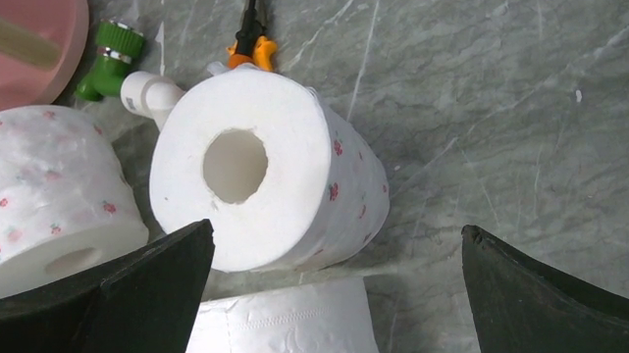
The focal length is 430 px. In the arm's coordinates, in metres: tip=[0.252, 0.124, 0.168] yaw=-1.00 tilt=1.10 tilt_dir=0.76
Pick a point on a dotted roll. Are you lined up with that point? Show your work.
Dotted roll: at (260, 181)
Going straight down, the gripper lands at: (423, 248)
Error right in the picture ~ -0.068 m
Error up in the picture ~ 0.033 m
Picture right, in the arm's axes = (cos(yaw), sin(yaw)) = (cos(-1.00), sin(-1.00)) = (0.540, -0.841)
Picture up, in the arm's axes = (-sin(yaw), cos(yaw)) = (0.841, 0.540)
Move = error right * picture right + error up * picture up = -0.068 * (0.540, -0.841) + 0.033 * (0.841, 0.540) = (-0.009, 0.075) m
New position = tip + move = (0.252, 0.124) + (-0.009, 0.075) = (0.243, 0.199) m
Distance to move = sqrt((-0.009)**2 + 0.075**2) = 0.076 m
Lined up (within 0.02 m)? 0.076 >= 0.02, so no
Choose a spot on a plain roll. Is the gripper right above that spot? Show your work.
Plain roll: at (285, 348)
Going straight down, the gripper lands at: (423, 248)
Error right in the picture ~ -0.050 m
Error up in the picture ~ -0.051 m
Picture right, in the arm's axes = (cos(yaw), sin(yaw)) = (cos(-1.00), sin(-1.00)) = (0.540, -0.841)
Picture up, in the arm's axes = (-sin(yaw), cos(yaw)) = (0.841, 0.540)
Move = error right * picture right + error up * picture up = -0.050 * (0.540, -0.841) + (-0.051) * (0.841, 0.540) = (-0.070, 0.015) m
New position = tip + move = (0.252, 0.124) + (-0.070, 0.015) = (0.182, 0.139) m
Distance to move = sqrt((-0.070)**2 + 0.015**2) = 0.072 m
Lined up (within 0.02 m)? 0.072 >= 0.02, so no
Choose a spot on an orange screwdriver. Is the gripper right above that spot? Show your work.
Orange screwdriver: at (252, 25)
Going straight down, the gripper lands at: (423, 248)
Error right in the picture ~ -0.131 m
Error up in the picture ~ 0.183 m
Picture right, in the arm's axes = (cos(yaw), sin(yaw)) = (cos(-1.00), sin(-1.00)) = (0.540, -0.841)
Picture up, in the arm's axes = (-sin(yaw), cos(yaw)) = (0.841, 0.540)
Move = error right * picture right + error up * picture up = -0.131 * (0.540, -0.841) + 0.183 * (0.841, 0.540) = (0.083, 0.209) m
New position = tip + move = (0.252, 0.124) + (0.083, 0.209) = (0.335, 0.333) m
Distance to move = sqrt(0.083**2 + 0.209**2) = 0.225 m
Lined up (within 0.02 m)? 0.225 >= 0.02, so no
